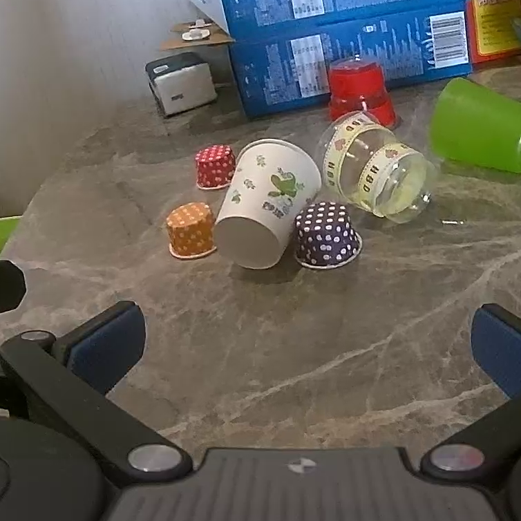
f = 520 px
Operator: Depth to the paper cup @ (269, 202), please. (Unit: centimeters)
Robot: 35.9 centimeters
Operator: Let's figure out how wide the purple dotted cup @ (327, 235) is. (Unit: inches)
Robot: 1.8 inches
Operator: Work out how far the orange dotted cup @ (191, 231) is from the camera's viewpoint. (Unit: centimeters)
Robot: 40.0 centimeters
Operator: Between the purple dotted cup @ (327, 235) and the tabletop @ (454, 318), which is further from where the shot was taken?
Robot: the purple dotted cup
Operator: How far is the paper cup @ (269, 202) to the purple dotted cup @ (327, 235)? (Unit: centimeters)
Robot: 4.7 centimeters
